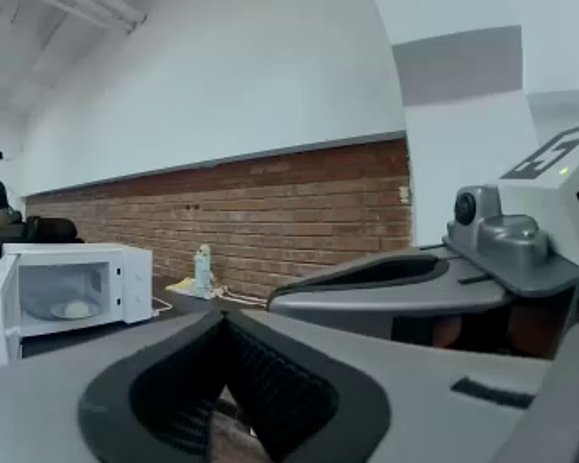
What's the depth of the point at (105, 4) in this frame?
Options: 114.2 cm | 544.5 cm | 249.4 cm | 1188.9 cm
114.2 cm

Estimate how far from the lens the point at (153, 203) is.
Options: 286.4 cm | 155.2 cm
155.2 cm

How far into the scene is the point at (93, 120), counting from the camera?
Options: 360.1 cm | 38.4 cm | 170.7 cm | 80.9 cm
170.7 cm

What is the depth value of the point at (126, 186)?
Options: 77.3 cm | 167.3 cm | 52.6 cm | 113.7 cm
167.3 cm

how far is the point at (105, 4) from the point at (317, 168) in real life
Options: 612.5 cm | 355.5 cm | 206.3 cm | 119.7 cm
206.3 cm

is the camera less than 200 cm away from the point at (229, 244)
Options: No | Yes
Yes

